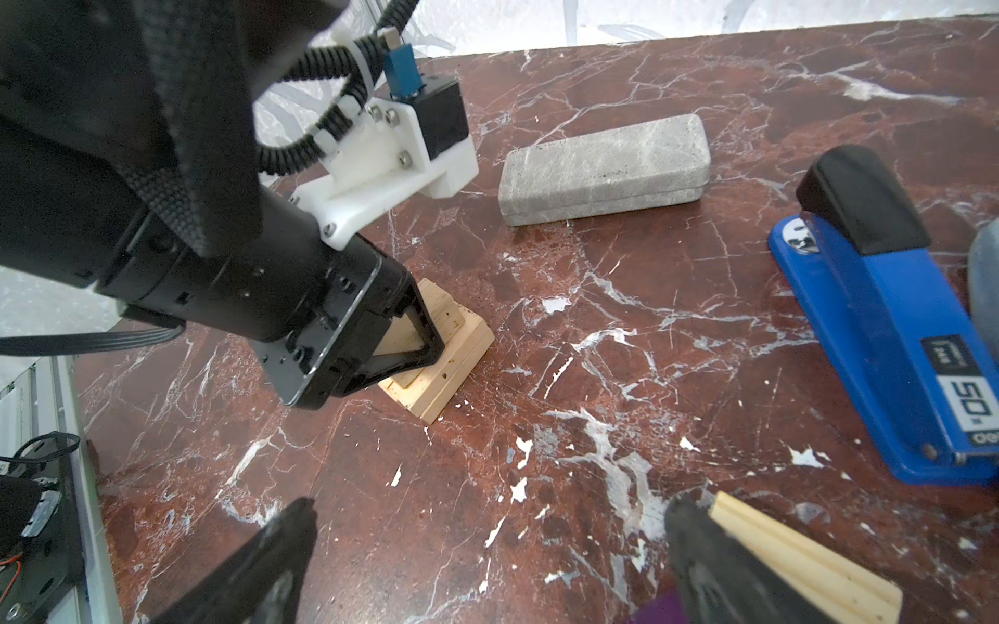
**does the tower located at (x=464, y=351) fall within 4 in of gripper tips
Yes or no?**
no

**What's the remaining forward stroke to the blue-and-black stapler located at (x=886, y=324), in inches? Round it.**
It's 3 in.

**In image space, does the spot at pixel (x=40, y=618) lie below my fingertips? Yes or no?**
Yes.

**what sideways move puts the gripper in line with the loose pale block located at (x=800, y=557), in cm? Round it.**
Looks like 13 cm right.

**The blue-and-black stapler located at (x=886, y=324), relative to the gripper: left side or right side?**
Right for the blue-and-black stapler located at (x=886, y=324).

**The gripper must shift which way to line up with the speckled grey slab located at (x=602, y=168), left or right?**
Easy: right.

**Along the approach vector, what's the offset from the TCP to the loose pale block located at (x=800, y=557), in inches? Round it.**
That'd be 1 in.

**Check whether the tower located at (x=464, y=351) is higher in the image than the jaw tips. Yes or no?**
Yes.

